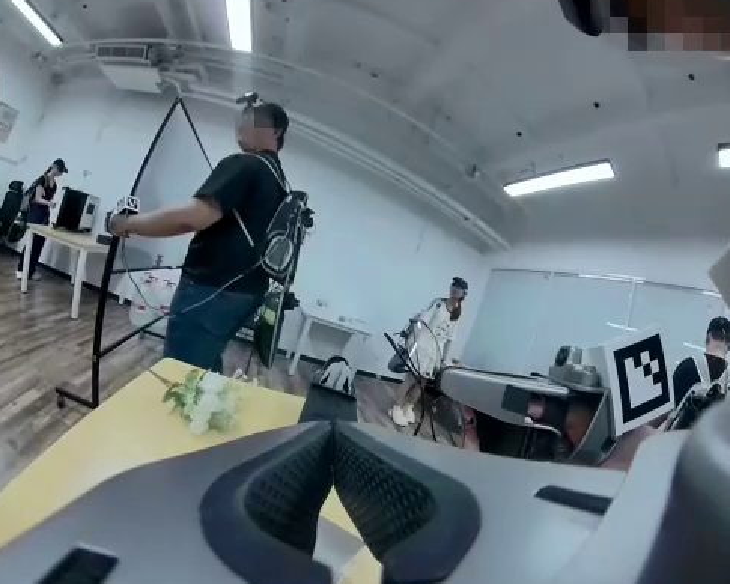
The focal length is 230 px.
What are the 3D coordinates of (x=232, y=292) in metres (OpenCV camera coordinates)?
(-0.576, -0.004, 0.897)

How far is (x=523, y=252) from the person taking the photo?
405.8cm

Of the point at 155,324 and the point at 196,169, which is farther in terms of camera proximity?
the point at 155,324

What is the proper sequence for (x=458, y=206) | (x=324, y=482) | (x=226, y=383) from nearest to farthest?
(x=324, y=482), (x=226, y=383), (x=458, y=206)

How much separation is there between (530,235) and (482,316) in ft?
6.145

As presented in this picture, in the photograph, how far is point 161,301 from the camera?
7.468ft

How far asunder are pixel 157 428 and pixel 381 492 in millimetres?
501

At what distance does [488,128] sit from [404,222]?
2080mm

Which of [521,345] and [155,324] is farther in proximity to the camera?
[521,345]

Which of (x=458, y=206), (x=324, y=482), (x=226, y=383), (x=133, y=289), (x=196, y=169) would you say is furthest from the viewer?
(x=458, y=206)

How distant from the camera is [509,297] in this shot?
3928 millimetres

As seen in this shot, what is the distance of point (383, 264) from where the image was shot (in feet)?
12.635

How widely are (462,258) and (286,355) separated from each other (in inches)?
147.36

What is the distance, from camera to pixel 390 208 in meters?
3.918

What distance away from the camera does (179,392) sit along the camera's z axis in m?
0.373

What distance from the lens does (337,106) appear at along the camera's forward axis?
3060 mm

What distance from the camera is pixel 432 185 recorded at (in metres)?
3.512

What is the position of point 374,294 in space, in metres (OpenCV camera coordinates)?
(0.150, 0.035, 3.758)

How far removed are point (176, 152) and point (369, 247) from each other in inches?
119.27

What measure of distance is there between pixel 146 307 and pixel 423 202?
15.435 feet

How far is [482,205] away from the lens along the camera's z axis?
4.227 metres

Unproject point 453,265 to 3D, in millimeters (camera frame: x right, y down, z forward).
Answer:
(1722, -521, 4367)

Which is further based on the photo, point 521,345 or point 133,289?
point 521,345
